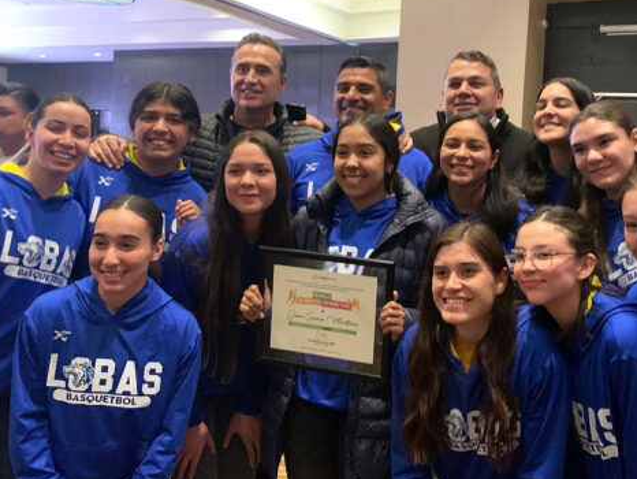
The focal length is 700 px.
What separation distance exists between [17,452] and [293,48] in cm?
1042

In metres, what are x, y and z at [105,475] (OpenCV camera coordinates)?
(-0.56, 0.62, 1.99)

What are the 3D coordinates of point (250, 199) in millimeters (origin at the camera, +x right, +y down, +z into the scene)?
(-203, -125, 2168)

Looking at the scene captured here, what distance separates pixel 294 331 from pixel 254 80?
1164 millimetres

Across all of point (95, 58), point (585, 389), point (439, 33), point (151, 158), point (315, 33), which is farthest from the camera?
point (95, 58)

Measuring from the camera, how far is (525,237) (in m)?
1.71

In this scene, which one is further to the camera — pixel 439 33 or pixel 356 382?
pixel 439 33

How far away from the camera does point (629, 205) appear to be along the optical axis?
5.27 ft

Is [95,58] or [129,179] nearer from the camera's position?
[129,179]

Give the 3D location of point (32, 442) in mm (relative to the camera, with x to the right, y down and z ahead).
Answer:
(-725, 512, 1928)

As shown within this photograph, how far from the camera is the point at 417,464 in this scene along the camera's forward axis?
73.7 inches

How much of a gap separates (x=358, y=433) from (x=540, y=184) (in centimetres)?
105

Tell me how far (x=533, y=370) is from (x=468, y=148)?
759 mm

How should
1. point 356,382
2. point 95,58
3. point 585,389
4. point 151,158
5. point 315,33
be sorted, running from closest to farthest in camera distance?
1. point 585,389
2. point 356,382
3. point 151,158
4. point 315,33
5. point 95,58

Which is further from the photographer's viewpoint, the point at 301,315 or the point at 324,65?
the point at 324,65

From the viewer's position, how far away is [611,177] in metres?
1.97

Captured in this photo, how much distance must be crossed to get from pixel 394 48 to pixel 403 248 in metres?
9.32

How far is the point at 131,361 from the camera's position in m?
1.98

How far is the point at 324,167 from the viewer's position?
8.51 feet

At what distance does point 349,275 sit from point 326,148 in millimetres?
816

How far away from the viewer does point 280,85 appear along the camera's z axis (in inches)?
116

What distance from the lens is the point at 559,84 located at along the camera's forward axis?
7.89 feet

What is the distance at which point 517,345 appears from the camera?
5.76ft
